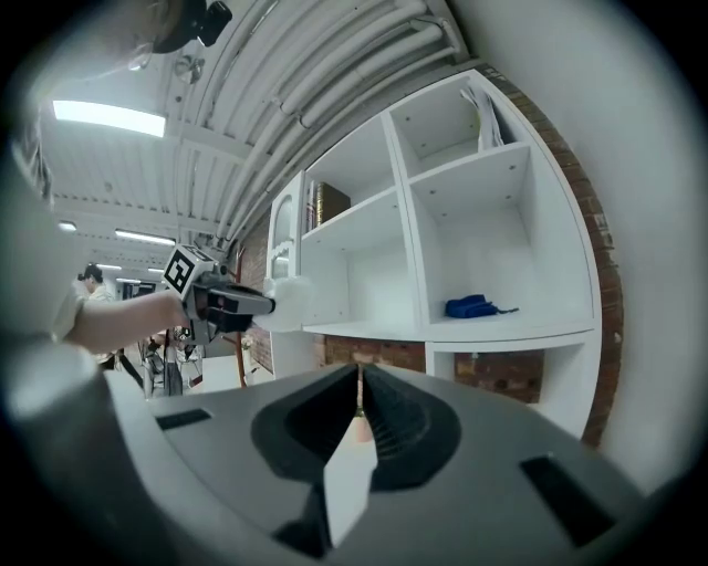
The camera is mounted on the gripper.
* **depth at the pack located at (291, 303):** 10.3 inches
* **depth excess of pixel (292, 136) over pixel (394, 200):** 21.5 inches
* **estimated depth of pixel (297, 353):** 31.1 inches
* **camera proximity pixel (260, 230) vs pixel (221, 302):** Pixel (221, 302)
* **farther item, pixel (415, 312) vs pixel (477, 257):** Pixel (477, 257)
